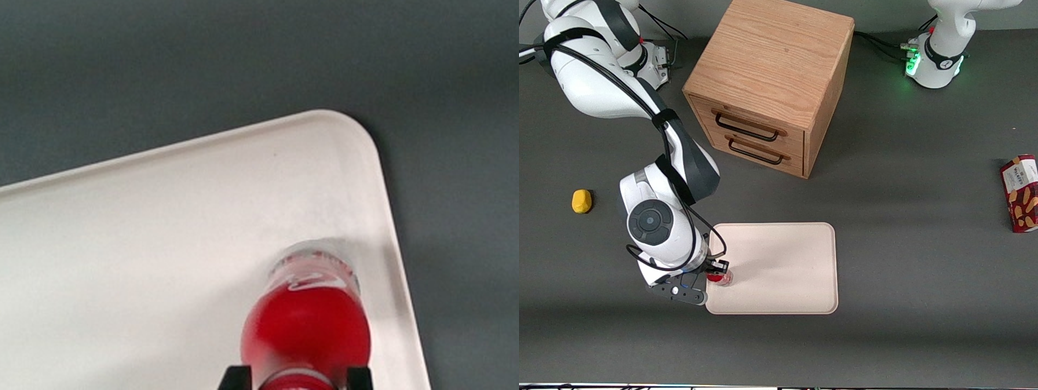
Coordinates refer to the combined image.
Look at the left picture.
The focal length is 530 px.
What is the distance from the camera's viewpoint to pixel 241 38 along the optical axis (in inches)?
12.68

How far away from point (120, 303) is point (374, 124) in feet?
0.630

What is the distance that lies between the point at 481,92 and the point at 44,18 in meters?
0.265

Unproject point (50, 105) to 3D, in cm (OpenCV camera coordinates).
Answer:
(-12.6, -5.4, 34.1)

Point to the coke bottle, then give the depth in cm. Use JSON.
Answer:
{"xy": [305, 331], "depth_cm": 17.3}

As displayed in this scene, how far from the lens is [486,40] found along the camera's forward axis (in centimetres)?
30.1

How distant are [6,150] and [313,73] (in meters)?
0.194

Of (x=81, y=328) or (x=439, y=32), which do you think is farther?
(x=81, y=328)

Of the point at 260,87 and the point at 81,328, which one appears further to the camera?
the point at 81,328

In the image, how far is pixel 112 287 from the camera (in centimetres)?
34.1

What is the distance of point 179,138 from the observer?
0.330 meters

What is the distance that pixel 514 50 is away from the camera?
299 mm

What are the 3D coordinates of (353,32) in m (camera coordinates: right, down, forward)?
(0.056, -0.096, 0.312)

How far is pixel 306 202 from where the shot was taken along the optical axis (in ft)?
1.049

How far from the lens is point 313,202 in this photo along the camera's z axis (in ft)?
1.046

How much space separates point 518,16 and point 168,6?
20.7 cm

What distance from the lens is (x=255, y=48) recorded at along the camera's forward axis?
1.054 feet

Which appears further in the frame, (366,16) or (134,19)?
(134,19)
